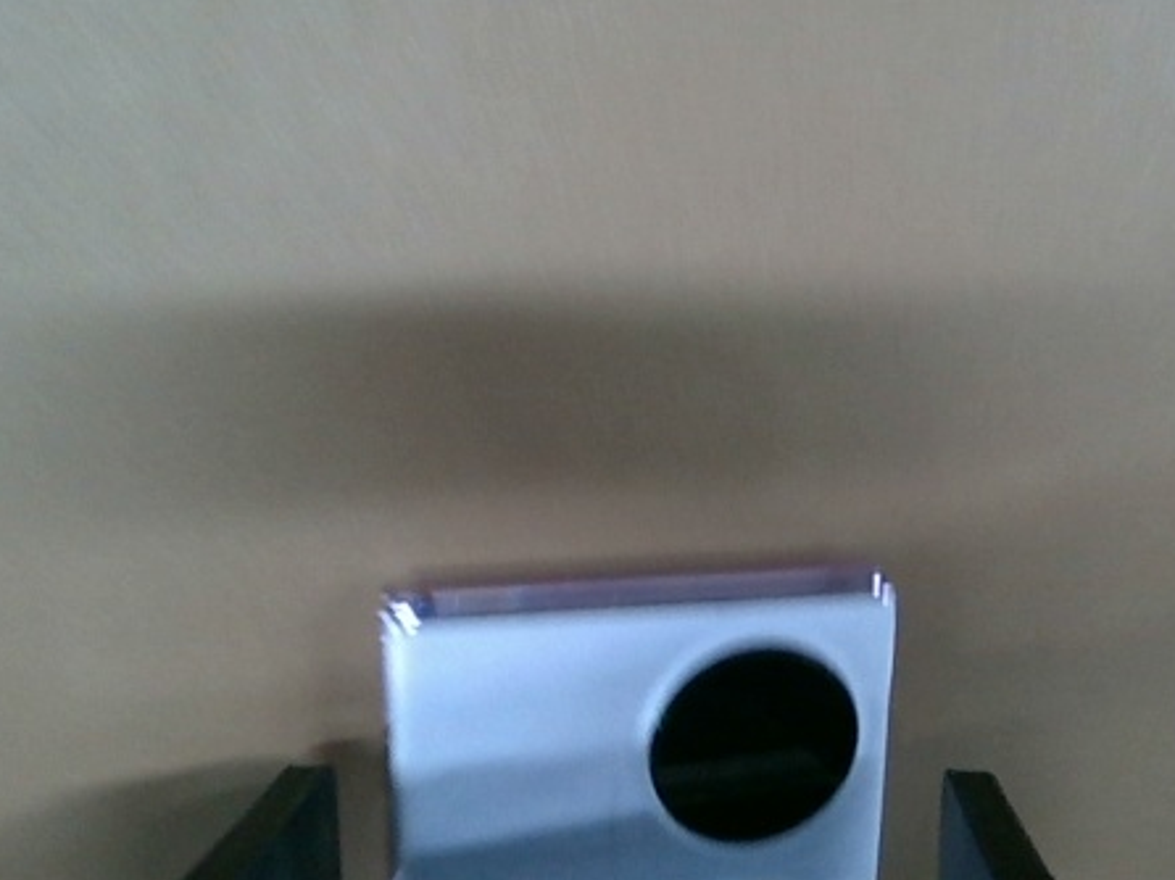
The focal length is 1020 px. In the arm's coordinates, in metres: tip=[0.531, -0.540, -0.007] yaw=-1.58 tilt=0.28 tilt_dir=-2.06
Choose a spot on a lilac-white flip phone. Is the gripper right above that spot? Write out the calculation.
Lilac-white flip phone: pixel (528, 739)
Going straight down, the gripper lands at: (642, 792)
Gap right in the picture ≈ -0.018 m
Gap up in the picture ≈ 0.019 m
Picture right, in the arm's axes = (cos(yaw), sin(yaw)) = (cos(-1.58), sin(-1.58)) = (-0.009, -1.000)
Picture up, in the arm's axes = (-sin(yaw), cos(yaw)) = (1.000, -0.009)
Move = gap right * picture right + gap up * picture up = -0.018 * (-0.009, -1.000) + 0.019 * (1.000, -0.009) = (0.019, 0.018) m
Target = tip + move = (0.531, -0.540) + (0.019, 0.018) = (0.550, -0.522) m
Length of the move = sqrt(0.019^2 + 0.018^2) = 0.026 m
Lined up (within 0.02 m)? 0.026 >= 0.02, so no
